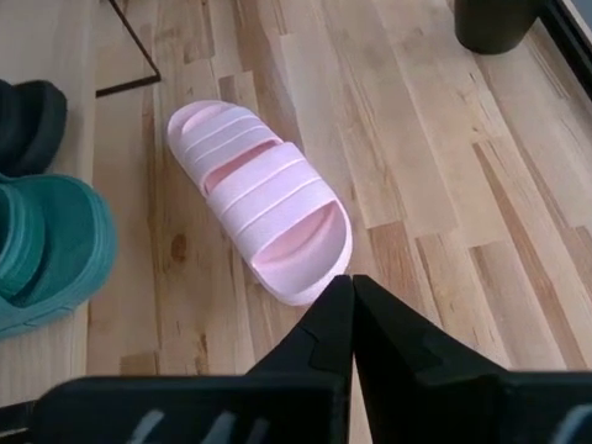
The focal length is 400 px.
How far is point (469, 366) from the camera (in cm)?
6.1
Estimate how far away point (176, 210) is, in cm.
45.5
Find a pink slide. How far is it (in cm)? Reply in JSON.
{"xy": [260, 211], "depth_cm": 33.7}
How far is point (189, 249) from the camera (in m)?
0.433
